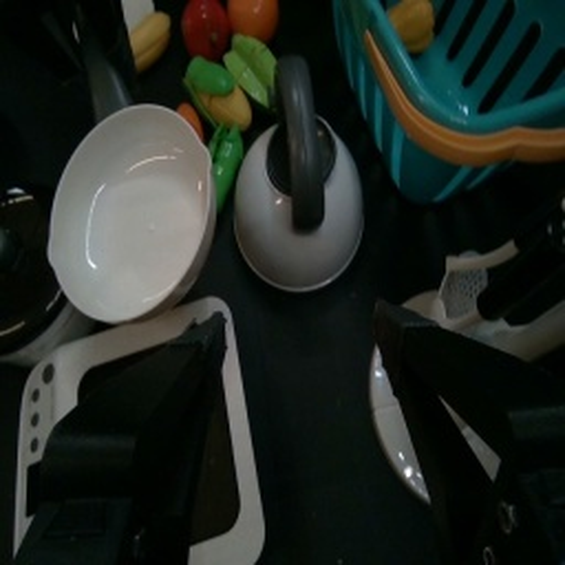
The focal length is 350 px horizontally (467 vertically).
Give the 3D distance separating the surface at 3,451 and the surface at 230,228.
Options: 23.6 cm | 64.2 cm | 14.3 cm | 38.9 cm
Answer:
23.6 cm
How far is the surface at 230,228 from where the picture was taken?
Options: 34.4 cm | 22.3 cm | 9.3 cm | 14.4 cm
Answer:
34.4 cm
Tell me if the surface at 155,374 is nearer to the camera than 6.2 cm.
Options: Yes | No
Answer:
No
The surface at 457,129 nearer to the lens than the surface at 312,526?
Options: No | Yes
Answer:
Yes
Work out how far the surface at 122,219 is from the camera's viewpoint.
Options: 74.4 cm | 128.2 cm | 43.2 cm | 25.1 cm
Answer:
25.1 cm
